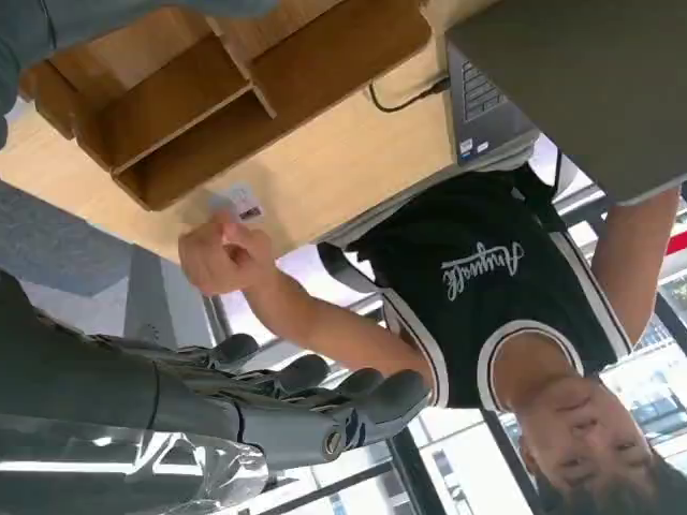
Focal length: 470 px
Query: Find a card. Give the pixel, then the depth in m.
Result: (236, 205), 0.554 meters
